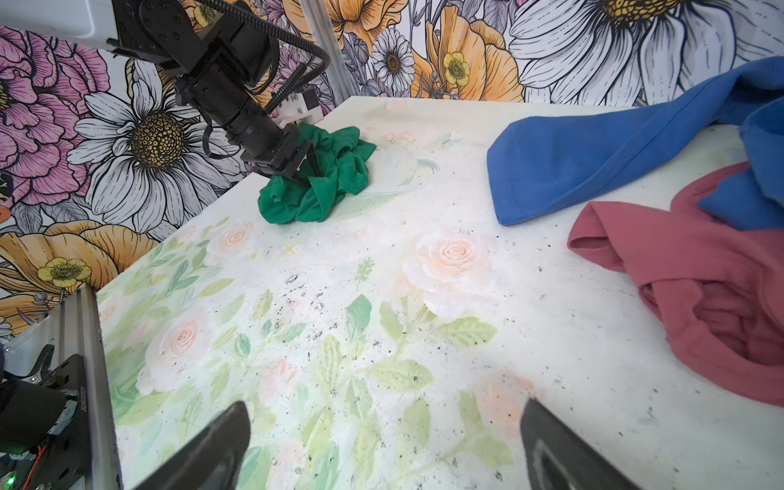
the royal-blue garment located at column 556, row 160 vertical offset from gripper line, end-effector frame: 4 cm up
the royal-blue garment located at column 556, row 160 left/right from fingers: 21 cm to the right
depth of the royal-blue garment located at column 556, row 160: 33 cm
remaining stroke from the jaw tips to the cloth located at column 290, row 201: 37 cm
end effector lateral offset to the cloth located at column 290, row 201: 15 cm to the left
